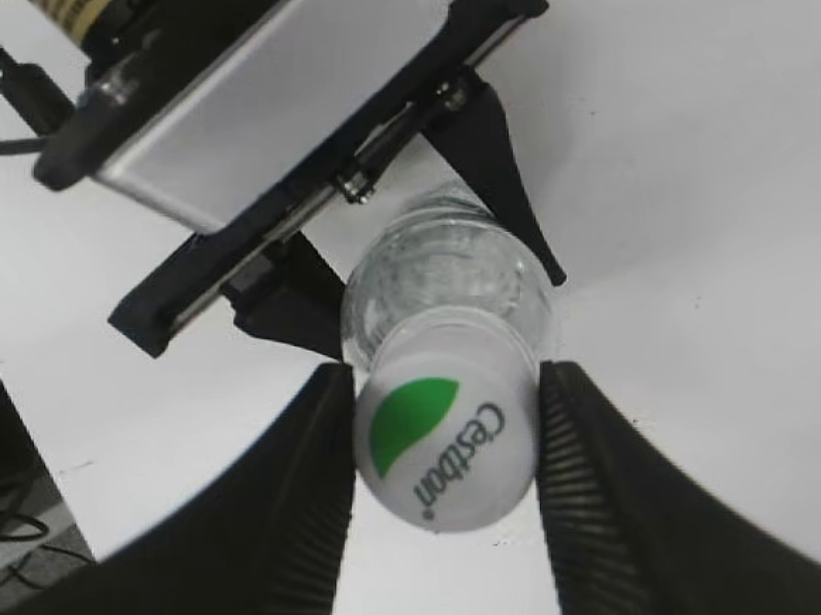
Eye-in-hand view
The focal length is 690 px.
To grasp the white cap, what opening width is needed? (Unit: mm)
29 mm
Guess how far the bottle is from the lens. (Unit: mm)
169 mm
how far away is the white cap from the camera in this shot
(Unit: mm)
109 mm
